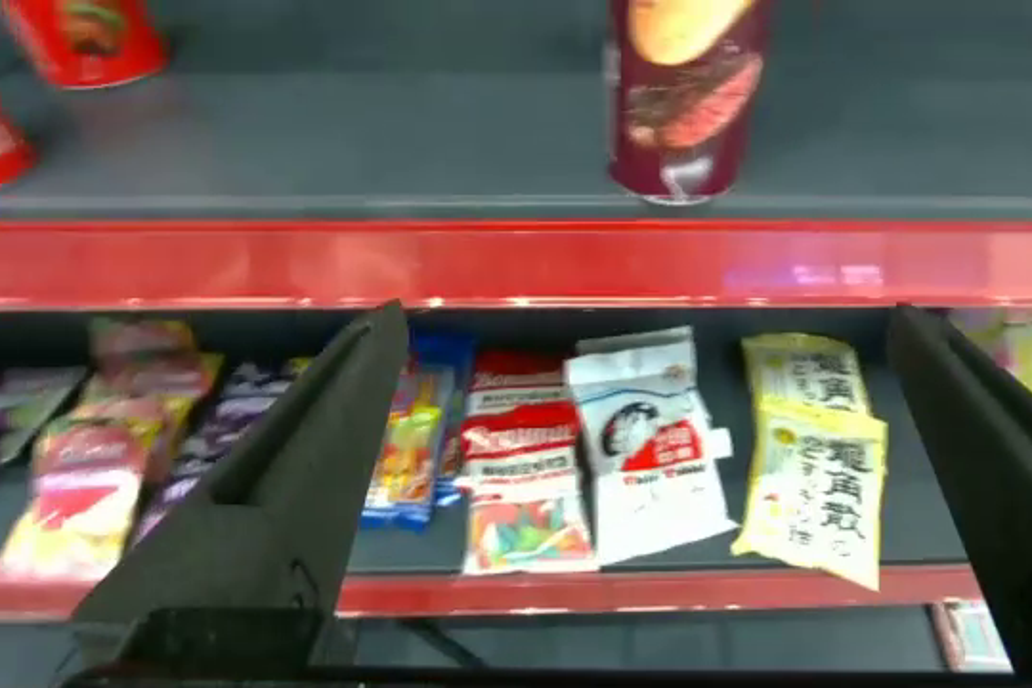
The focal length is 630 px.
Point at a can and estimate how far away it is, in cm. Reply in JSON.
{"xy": [685, 46], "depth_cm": 23.6}
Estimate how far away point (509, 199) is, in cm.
29.0
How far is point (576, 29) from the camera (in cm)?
43.6
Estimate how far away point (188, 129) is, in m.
0.342
